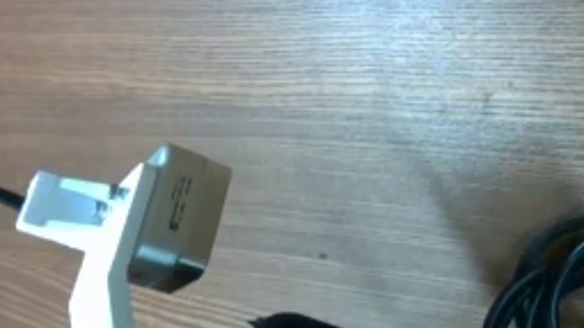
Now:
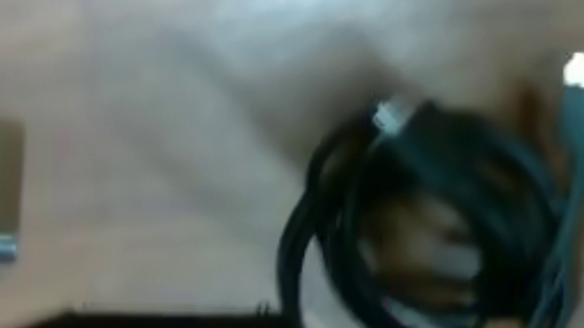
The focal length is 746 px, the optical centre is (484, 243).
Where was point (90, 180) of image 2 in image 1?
[327, 216]
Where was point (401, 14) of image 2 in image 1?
out of view
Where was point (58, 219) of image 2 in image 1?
[284, 241]
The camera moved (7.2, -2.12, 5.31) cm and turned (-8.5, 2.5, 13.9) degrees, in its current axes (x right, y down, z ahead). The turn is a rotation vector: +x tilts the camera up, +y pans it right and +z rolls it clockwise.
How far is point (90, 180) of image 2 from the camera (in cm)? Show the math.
Same point in image 1: (327, 216)
Lens distortion: small
Without the rotation = (327, 216) rotated by (8.5, -2.5, -13.9) degrees = (275, 148)
Shift in x = 275 - 90 = 185 px
Pixels from centre = 275 - 484 = -209 px
Depth = (focal length × move right - pixels from centre × move ahead) / shift = (746 × 7.2 - (-209) × 5.31) / 185 = (5371.2 - (-1109.79)) / 185 = 6480.99 / 185 = 35.0 cm
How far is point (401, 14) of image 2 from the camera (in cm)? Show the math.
Same point in image 1: out of view, so can't triangulate
Estimated depth ≈ 26.1 cm
